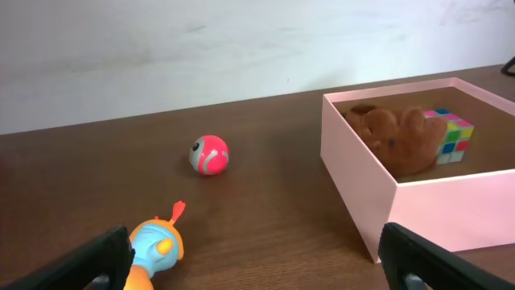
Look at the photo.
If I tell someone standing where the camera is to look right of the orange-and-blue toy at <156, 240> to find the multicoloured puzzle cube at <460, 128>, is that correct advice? Yes
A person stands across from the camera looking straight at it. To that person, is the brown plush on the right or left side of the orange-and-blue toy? Left
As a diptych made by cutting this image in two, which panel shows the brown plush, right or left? Right
